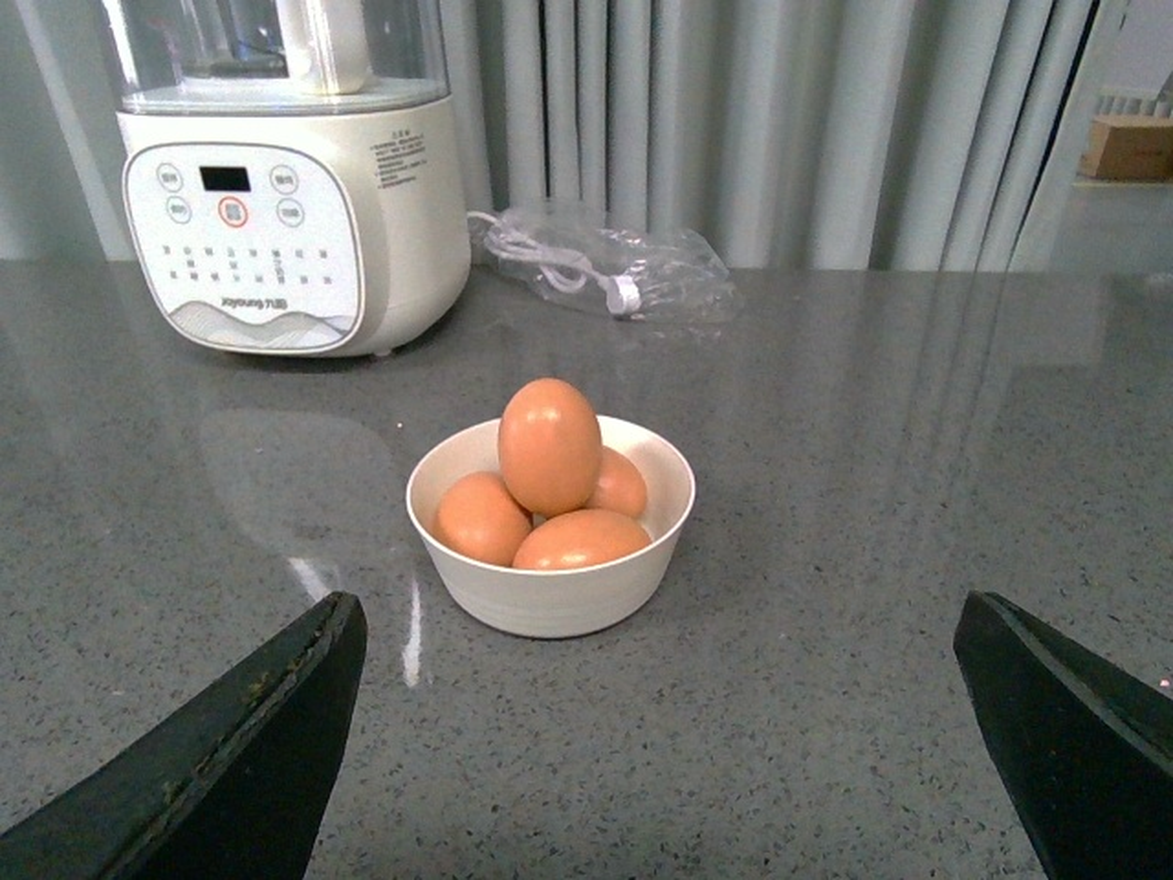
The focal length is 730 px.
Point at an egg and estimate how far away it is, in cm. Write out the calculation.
Pixel: (547, 435)
Opposite edges: (550, 378), (550, 516)
Size in pixels = 516 - 378 = 138 px
Real size: about 5.5 cm
Depth = focal length * real size / size in pixels = 730 * 5.5 / 138 = 29.1 cm
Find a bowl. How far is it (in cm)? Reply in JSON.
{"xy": [580, 600], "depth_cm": 26.9}
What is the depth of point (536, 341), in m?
0.560
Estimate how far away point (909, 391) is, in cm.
48.2
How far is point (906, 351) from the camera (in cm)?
54.1
